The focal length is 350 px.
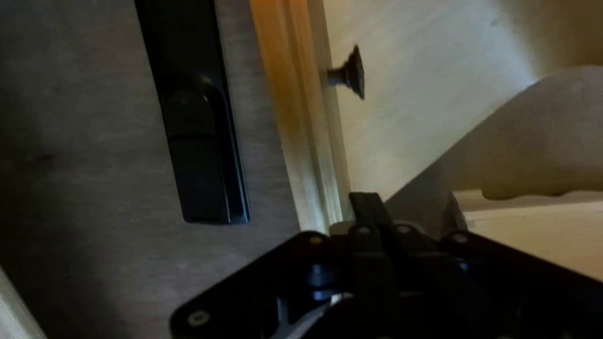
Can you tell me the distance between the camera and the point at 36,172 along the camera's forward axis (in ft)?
0.95

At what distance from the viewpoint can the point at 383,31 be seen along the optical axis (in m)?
0.41

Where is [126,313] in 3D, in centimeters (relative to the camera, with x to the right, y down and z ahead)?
(-17.9, 14.3, 34.9)

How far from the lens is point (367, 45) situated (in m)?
0.42

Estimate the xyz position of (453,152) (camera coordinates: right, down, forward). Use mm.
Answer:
(380, -50, 876)

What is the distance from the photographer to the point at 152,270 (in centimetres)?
32.1

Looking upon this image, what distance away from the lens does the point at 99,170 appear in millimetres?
281

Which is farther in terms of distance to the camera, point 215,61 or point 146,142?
point 146,142

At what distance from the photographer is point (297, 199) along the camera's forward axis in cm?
17.0

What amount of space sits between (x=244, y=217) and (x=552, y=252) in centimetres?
86.2

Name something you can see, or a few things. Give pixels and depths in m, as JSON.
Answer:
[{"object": "dark round knob", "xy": [351, 74], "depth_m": 0.187}]

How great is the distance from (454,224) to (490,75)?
0.64 metres

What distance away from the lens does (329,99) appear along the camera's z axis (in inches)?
7.45

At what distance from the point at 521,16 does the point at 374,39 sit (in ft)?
0.51

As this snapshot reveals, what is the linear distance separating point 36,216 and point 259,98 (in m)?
0.24

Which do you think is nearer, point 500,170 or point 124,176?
point 124,176

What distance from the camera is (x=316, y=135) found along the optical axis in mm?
167

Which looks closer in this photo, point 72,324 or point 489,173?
point 72,324
